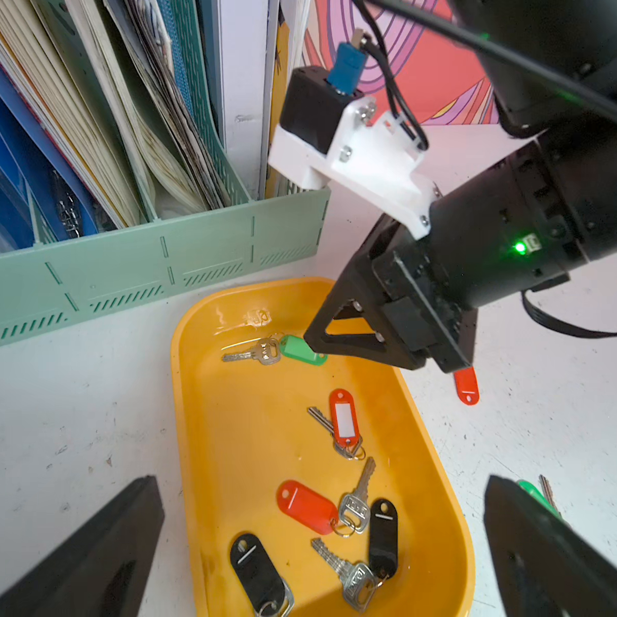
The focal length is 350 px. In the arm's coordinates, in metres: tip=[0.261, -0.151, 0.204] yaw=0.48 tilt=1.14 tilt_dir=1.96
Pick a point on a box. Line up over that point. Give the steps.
Box: pixel (251, 428)
Where the gripper would land: (269, 555)
Error right in the picture ≈ -0.022 m
Error up in the picture ≈ 0.083 m
Picture right, in the arm's axes = (cos(yaw), sin(yaw)) = (cos(0.48), sin(0.48)) = (0.887, 0.462)
Picture up, in the arm's axes = (-sin(yaw), cos(yaw)) = (-0.462, 0.887)
Move = error right × picture right + error up × picture up = -0.022 × (0.887, 0.462) + 0.083 × (-0.462, 0.887) = (-0.058, 0.063) m
Goal = tip + move = (0.261, -0.151) + (-0.058, 0.063) = (0.203, -0.088) m
Length of the move = √((-0.058)² + 0.063²) = 0.086 m
Lined up to begin with (within 0.02 m)? 0.086 ≥ 0.02, so no
